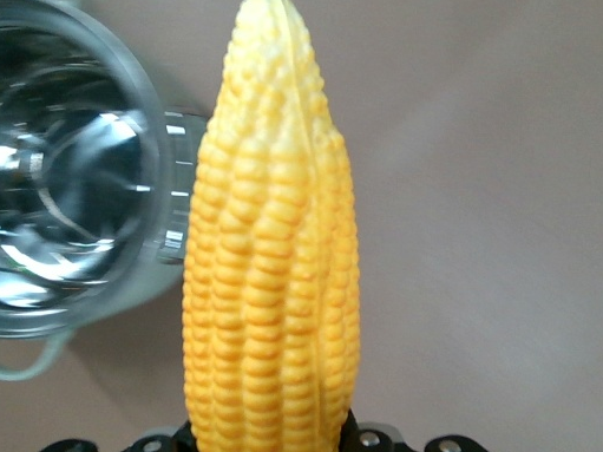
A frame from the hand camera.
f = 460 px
How far into the scene is pixel (229, 411), counting from the camera in cm? Answer: 10.7
Roughly how far is pixel (66, 369) from pixel (74, 63) in the actual scene in cm? Answer: 29.5
Depth to pixel (195, 417), please. In cm, please. Answer: 11.5
distance camera pixel (74, 63)
In cm, please. Answer: 36.7
For this image, determine the depth of pixel (537, 58). In cm, please. Answer: 39.8
Is pixel (438, 195) more than 100 cm from where the picture was taken? Return a boolean. Answer: false
In this photo, does pixel (426, 113) lie less than 29 cm from the point the shot was taken from? Return a boolean. Answer: false
